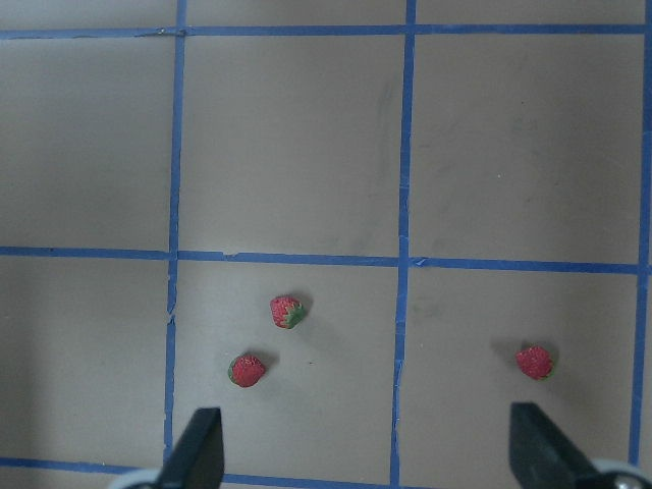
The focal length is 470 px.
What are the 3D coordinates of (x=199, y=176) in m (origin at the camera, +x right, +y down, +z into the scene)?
(-0.136, -0.073, 0.501)

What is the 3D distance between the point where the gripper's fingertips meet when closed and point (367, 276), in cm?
33.3

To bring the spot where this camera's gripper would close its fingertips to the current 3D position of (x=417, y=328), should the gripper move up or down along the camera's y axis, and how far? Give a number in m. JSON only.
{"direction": "down", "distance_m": 0.027}

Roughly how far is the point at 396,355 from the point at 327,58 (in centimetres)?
31.4

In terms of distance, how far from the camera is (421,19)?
1.567ft

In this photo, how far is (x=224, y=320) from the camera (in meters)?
0.505

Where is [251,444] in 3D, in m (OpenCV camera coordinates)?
(-0.082, 0.213, 0.508)

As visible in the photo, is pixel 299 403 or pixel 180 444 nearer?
pixel 180 444

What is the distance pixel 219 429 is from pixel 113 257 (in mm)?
422

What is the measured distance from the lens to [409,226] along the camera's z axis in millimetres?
486

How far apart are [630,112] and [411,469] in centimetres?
42.3

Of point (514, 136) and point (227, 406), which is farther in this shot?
point (227, 406)

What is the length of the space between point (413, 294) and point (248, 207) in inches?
7.67

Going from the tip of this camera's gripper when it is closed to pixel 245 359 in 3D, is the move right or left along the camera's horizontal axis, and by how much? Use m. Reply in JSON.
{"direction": "left", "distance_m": 0.096}

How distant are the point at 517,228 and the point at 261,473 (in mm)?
372

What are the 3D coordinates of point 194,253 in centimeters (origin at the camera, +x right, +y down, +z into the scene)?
(-14.2, 0.7, 50.4)

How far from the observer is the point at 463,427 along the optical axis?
1.606 feet

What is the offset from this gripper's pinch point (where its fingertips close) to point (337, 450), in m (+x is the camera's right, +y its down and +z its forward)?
(-0.001, 0.159, 0.340)

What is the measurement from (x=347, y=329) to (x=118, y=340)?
0.250 metres

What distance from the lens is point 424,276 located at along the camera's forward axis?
487 mm

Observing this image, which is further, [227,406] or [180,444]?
[227,406]

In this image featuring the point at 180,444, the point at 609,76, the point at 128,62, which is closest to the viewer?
the point at 180,444

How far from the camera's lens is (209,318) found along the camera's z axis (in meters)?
0.506

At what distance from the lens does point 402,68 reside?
48.1 centimetres

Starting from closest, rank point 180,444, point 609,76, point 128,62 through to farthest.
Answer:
point 180,444 < point 609,76 < point 128,62

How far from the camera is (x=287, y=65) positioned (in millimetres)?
490

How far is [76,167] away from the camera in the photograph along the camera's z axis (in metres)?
0.510
